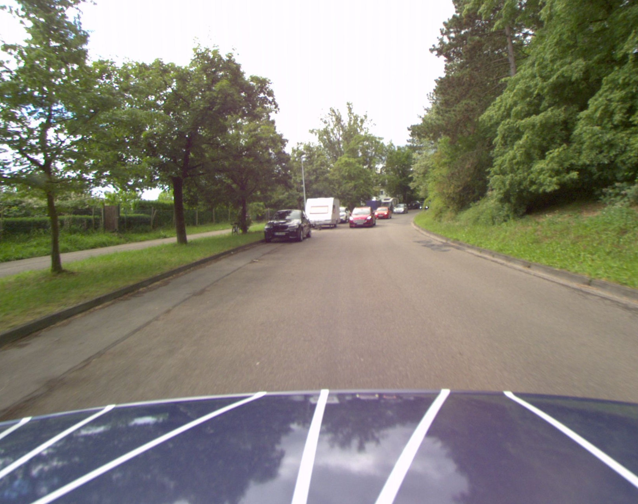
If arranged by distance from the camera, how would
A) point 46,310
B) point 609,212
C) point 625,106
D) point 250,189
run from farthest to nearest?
point 250,189, point 609,212, point 625,106, point 46,310

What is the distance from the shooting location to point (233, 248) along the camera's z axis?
14.5m

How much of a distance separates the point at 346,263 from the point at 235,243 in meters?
6.40

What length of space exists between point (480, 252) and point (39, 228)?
19.5 meters

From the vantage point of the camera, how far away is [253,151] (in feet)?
52.4

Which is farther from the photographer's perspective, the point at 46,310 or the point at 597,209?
the point at 597,209

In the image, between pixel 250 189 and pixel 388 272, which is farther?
pixel 250 189

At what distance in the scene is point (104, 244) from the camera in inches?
751

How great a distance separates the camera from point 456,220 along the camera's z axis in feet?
67.6

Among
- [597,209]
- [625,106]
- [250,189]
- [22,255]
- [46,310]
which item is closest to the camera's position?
[46,310]

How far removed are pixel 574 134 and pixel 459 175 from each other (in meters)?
6.75

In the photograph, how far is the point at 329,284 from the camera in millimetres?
9196

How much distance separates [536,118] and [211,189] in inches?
615

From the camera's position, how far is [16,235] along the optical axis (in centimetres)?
1620

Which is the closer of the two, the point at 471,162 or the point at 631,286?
the point at 631,286

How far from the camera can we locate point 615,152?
9.17 metres

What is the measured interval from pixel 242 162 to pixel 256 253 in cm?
509

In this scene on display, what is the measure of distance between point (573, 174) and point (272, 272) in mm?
9754

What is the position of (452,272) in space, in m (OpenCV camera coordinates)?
(3.83, 0.56, 10.27)

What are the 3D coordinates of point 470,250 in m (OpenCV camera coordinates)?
(5.52, -0.09, 12.95)

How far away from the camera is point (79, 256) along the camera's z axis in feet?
53.2

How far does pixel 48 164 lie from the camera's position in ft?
26.1

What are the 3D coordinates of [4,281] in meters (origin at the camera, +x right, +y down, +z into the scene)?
(-8.93, 0.79, 10.45)
